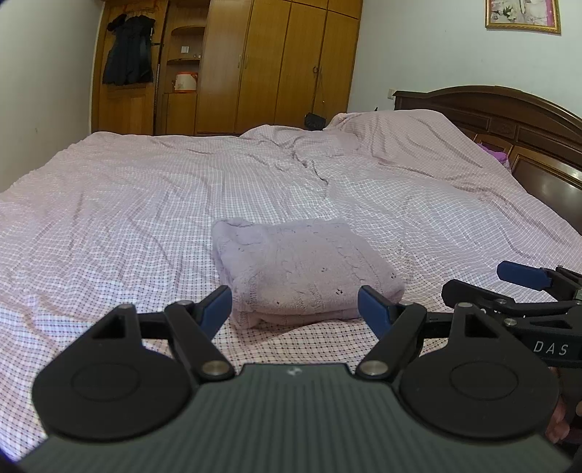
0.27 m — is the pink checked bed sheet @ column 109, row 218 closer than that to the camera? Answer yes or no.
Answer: No
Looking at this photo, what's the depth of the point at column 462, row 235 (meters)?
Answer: 0.612 m
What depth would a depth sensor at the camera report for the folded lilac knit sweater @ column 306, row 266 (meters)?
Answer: 0.294 m
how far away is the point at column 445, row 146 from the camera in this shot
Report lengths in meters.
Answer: 1.100 m
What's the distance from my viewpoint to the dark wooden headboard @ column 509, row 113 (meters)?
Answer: 1.077 m
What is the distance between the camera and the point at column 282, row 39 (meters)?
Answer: 2.486 m
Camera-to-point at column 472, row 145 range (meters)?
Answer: 1.072 m
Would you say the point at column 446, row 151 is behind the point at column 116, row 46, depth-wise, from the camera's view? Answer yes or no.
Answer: No
